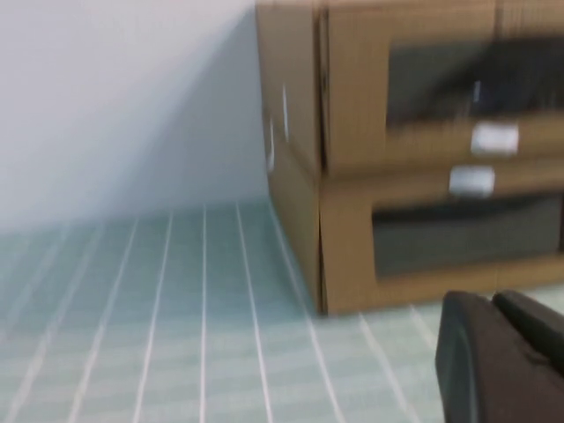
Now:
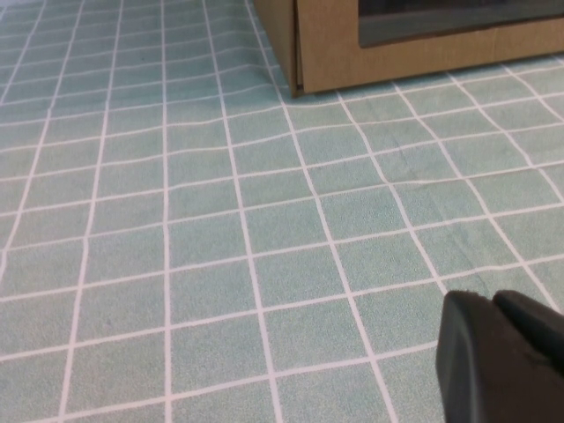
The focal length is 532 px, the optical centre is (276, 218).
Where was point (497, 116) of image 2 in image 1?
hidden
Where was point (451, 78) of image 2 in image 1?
hidden
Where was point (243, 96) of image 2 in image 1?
[274, 316]
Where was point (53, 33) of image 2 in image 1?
[109, 247]
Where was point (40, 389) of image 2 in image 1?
out of view
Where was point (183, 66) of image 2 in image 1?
[222, 284]
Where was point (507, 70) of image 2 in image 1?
hidden
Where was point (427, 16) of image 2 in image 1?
[435, 255]
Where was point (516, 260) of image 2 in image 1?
out of view
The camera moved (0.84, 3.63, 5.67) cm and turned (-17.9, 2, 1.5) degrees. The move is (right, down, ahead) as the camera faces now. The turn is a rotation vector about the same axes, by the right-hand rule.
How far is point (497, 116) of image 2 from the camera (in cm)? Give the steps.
Match in image 1: hidden, so can't triangulate
Estimated depth ≈ 39.3 cm
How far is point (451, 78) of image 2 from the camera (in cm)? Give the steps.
Match in image 1: hidden, so can't triangulate
Estimated depth ≈ 43.9 cm
